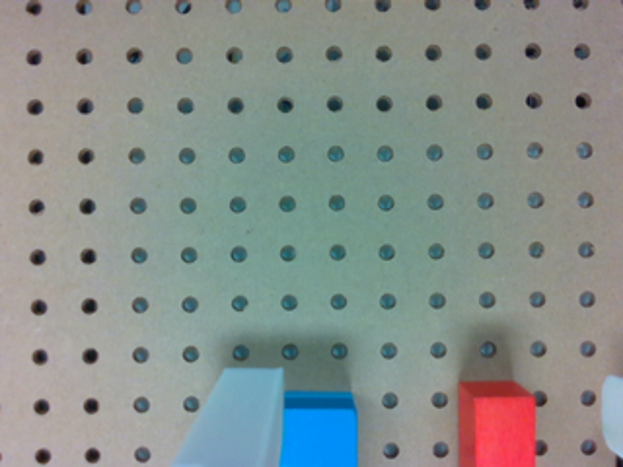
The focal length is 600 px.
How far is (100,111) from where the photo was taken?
11.76 inches

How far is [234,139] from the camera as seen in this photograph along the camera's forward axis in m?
0.299

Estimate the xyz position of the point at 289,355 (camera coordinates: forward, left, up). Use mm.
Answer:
(304, 12, -62)

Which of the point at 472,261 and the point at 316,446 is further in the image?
the point at 472,261

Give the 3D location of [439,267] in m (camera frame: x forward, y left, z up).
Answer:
(0.300, -0.063, -0.018)

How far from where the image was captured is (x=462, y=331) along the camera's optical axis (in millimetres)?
300

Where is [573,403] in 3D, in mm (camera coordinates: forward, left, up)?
(301, -130, -86)

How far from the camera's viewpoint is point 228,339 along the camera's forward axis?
0.981 feet

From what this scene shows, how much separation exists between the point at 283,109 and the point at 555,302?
16.8cm

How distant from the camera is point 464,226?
0.300 meters

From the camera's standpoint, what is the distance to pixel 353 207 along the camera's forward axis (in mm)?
299

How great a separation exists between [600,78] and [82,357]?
0.961 ft

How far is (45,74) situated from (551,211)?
261mm

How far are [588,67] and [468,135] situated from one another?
2.71 inches

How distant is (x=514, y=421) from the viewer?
10.67 inches

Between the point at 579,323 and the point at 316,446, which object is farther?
the point at 579,323

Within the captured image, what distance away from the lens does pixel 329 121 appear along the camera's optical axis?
299 mm

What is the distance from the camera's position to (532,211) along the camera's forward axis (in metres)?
0.300

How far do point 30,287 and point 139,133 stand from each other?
94mm

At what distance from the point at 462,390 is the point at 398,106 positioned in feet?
0.470

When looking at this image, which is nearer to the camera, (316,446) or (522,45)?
(316,446)
